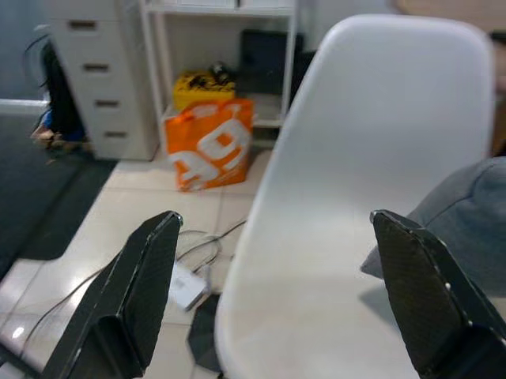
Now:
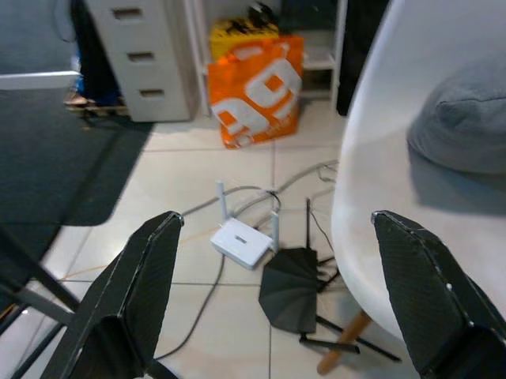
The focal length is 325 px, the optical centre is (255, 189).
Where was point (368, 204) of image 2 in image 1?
[256, 282]
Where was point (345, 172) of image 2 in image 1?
[244, 252]
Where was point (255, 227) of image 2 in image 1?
[195, 270]
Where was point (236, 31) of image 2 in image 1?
[198, 86]
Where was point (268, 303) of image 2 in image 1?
[196, 343]
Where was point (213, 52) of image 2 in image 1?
[176, 103]
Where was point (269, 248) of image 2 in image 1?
[204, 291]
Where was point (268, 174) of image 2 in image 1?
[214, 219]
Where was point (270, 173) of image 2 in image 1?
[216, 219]
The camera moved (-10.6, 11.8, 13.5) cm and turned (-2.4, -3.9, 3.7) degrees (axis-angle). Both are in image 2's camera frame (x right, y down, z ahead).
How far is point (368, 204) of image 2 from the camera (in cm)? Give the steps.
Same point in image 1: (256, 282)
Lens distortion: small
With the camera's turn undone = (256, 282) rotated by (2.4, 3.9, -3.7) degrees = (284, 267)
Parallax in x = 284 - 368 = -84 px
Pixels from centre = 284 - 255 = 29 px
Depth = (focal length · move right - pixels from centre · move ahead) / parallax = (325 · (-10.6) - 29 · 13.5) / (-84) = (-3445 - 391.5) / (-84) = -3836.5 / (-84) = 45.7 cm
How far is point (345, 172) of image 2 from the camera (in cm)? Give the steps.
Same point in image 1: (244, 252)
Lens distortion: small
With the camera's turn undone = (244, 252) rotated by (2.4, 3.9, -3.7) degrees = (270, 238)
Parallax in x = 270 - 345 = -75 px
Pixels from centre = 270 - 255 = 15 px
Depth = (focal length · move right - pixels from centre · move ahead) / parallax = (325 · (-10.6) - 15 · 13.5) / (-75) = (-3445 - 202.5) / (-75) = -3647.5 / (-75) = 48.6 cm
